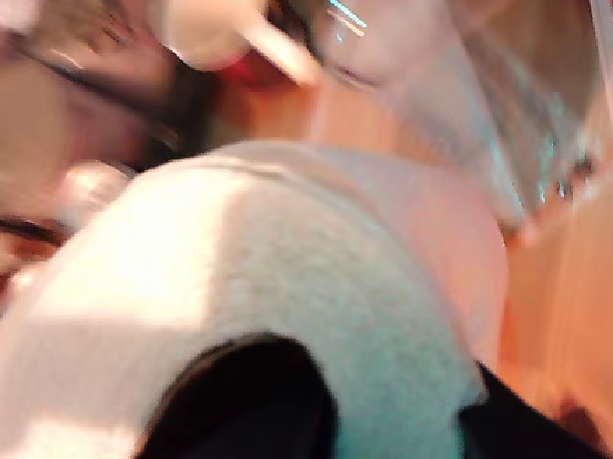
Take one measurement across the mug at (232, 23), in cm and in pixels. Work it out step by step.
Real size: about 7.4 cm
Edges: (178, 57), (269, 1)
Size in the image = sqrt((269 - 178)^2 + (57 - 1)^2) = 107 px
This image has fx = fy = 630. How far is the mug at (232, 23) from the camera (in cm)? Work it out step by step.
Depth = focal length * real size / size in the image = 630 * 7.4 / 107 = 43.6 cm
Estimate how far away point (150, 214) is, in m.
0.107
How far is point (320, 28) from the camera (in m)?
0.484
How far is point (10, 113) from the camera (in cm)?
43.0
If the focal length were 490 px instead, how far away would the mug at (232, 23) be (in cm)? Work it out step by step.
Depth = focal length * real size / size in the image = 490 * 7.4 / 107 = 33.9 cm
